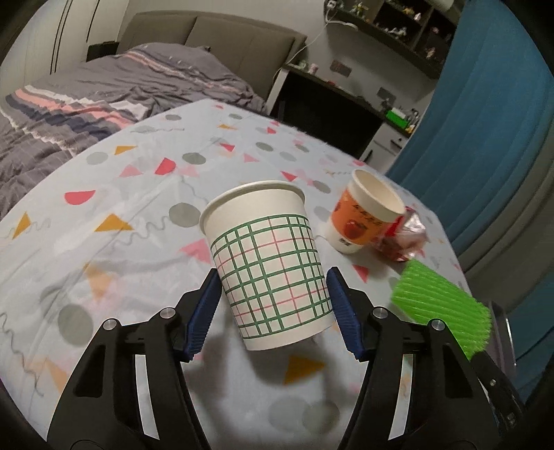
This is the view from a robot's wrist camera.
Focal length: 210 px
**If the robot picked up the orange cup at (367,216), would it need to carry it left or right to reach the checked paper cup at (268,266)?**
left

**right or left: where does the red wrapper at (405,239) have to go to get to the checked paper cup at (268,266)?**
left

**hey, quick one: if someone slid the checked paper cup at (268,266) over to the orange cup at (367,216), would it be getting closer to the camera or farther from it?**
farther

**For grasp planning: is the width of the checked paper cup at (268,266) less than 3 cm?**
Nope

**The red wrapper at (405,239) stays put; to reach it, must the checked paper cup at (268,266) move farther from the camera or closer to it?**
farther

